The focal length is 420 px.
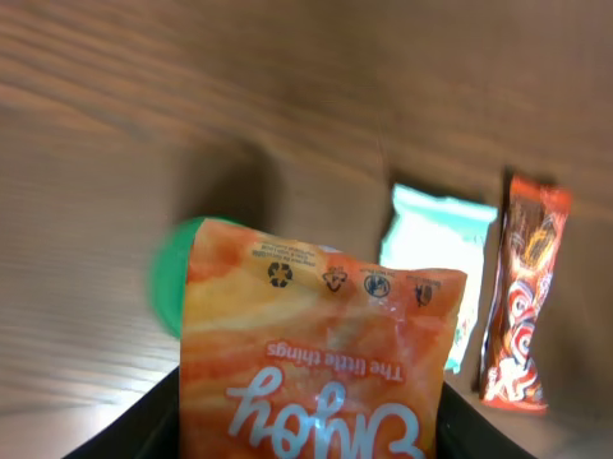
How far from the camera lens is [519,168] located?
332 millimetres

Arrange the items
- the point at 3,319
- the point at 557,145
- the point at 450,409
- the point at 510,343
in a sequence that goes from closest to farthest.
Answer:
the point at 450,409
the point at 3,319
the point at 510,343
the point at 557,145

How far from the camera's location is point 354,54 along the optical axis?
303mm

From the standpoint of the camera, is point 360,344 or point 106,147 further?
point 106,147

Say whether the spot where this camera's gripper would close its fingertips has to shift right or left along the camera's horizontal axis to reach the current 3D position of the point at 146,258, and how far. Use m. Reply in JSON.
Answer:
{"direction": "left", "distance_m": 0.106}

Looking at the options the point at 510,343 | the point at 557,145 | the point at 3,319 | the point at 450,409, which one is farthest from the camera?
the point at 557,145

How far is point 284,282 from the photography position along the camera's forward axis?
2.85 inches

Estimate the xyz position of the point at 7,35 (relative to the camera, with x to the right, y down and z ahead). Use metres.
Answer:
(-0.191, -0.124, 0.258)

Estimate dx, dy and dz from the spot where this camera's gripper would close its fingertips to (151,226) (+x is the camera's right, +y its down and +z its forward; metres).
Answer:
(-0.103, -0.036, 0.184)

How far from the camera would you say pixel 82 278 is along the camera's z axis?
0.893ft

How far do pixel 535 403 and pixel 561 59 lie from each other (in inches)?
10.76

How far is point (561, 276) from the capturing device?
0.34 meters

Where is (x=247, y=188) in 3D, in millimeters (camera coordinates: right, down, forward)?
(-42, -29, 291)

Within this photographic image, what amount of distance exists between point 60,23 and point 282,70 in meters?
0.15

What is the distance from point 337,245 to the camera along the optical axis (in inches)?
12.04

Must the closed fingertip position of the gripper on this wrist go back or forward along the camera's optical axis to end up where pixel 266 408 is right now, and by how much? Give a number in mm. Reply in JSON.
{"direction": "back", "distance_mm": 28}

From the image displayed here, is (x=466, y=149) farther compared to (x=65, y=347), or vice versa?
(x=466, y=149)

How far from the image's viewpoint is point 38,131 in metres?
0.26

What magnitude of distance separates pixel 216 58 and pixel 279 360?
0.862ft

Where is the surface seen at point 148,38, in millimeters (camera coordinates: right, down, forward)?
(-106, -128, 275)

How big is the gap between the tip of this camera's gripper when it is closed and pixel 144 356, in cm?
22.3

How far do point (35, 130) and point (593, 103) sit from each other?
421mm

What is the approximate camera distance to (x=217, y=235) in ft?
0.25

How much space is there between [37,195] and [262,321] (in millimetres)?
259

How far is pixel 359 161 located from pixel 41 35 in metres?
0.23

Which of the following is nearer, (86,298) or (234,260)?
(234,260)

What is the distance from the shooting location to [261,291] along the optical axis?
0.07 m
